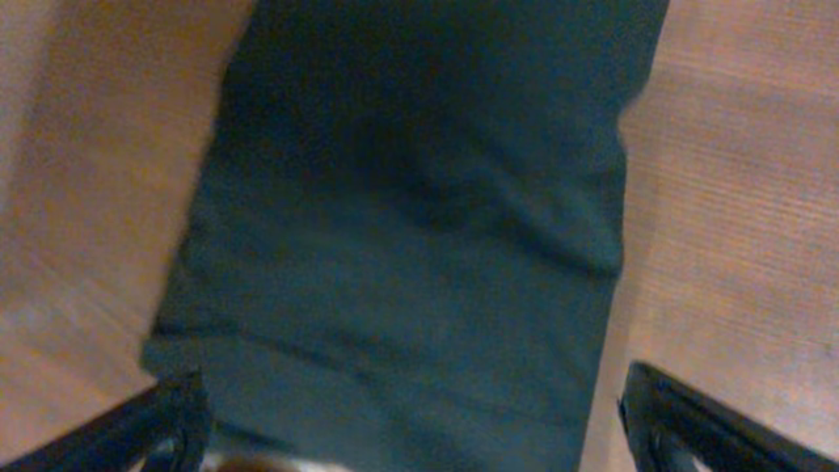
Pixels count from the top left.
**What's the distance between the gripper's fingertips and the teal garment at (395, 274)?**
Around 0.088 m

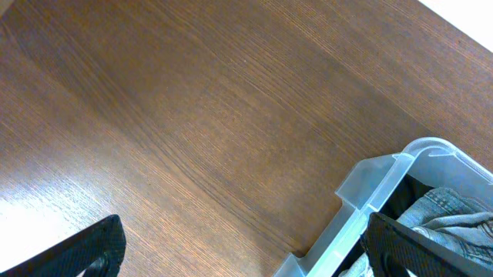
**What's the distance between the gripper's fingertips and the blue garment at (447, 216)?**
Around 0.360 m

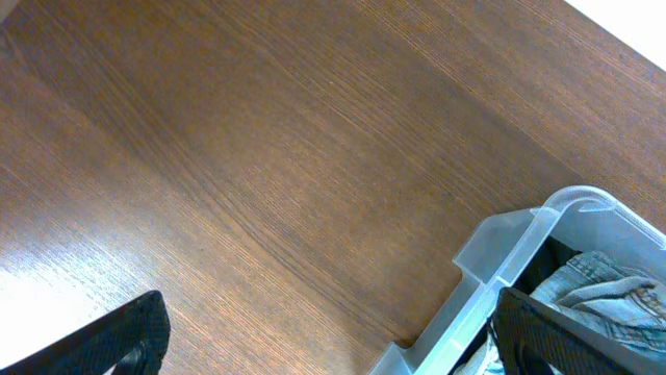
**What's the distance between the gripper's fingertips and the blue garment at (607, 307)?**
Around 0.349 m

